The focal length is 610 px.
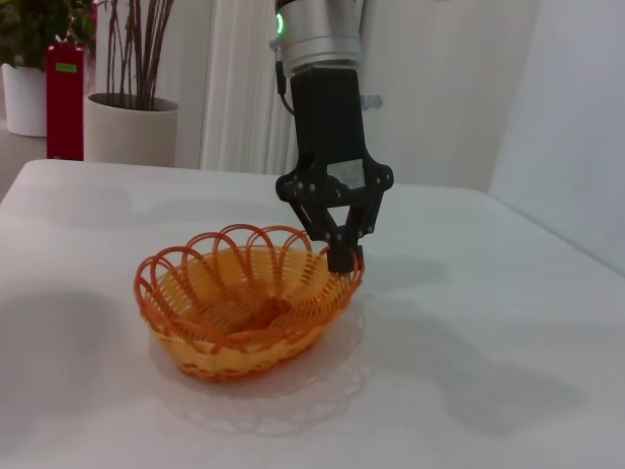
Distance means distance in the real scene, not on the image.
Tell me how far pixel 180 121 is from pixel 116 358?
1.677 meters

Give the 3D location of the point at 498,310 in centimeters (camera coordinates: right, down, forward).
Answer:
(15.0, 6.1, 49.6)

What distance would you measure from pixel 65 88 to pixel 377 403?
3.001 m

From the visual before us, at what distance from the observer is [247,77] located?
1801 millimetres

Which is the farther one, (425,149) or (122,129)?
(122,129)

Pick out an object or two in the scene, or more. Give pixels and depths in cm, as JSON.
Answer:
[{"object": "basket", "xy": [247, 299], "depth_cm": 44.2}, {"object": "red post", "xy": [66, 100], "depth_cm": 299.7}]

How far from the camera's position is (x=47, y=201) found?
1.922 ft

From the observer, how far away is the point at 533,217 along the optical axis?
75.6 centimetres

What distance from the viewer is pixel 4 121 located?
3593 mm

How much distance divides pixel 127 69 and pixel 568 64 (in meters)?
2.090

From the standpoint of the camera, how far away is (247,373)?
1.191 feet

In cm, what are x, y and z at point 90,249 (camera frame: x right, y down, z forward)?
(-17.8, 1.2, 49.7)

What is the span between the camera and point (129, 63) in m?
2.443

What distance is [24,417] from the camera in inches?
11.99

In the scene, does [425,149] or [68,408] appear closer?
[68,408]

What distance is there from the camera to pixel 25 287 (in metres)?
0.426

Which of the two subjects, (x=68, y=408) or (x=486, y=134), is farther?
(x=486, y=134)

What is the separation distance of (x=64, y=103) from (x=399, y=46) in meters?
2.038
